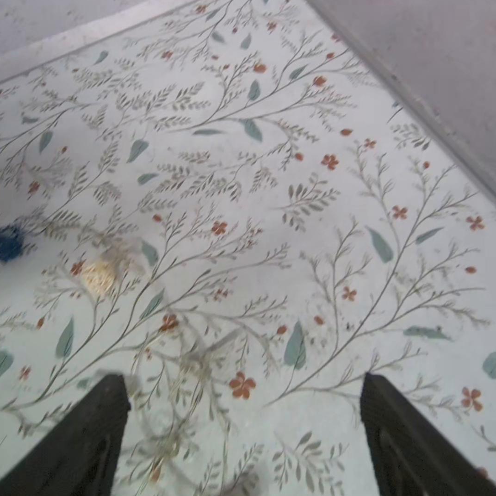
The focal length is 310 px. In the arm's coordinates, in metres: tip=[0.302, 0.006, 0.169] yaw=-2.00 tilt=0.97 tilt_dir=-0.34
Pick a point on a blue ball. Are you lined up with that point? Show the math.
Blue ball: pixel (3, 239)
Going straight down, the gripper lands at: (272, 398)
Gap right in the image: about -0.254 m
Gap up in the image: about 0.122 m
Image right, in the arm's axes = (cos(yaw), sin(yaw)) = (cos(-2.00), sin(-2.00)) = (-0.416, -0.909)
Image up, in the arm's axes = (-sin(yaw), cos(yaw)) = (0.909, -0.416)
Move = gap right * image right + gap up * image up = -0.254 * (-0.416, -0.909) + 0.122 * (0.909, -0.416) = (0.217, 0.180) m
Goal = tip + move = (0.302, 0.006) + (0.217, 0.180) = (0.519, 0.186) m
Distance to move = sqrt(0.217^2 + 0.180^2) = 0.282 m
Lined up (within 0.02 m)? 0.282 >= 0.02, so no
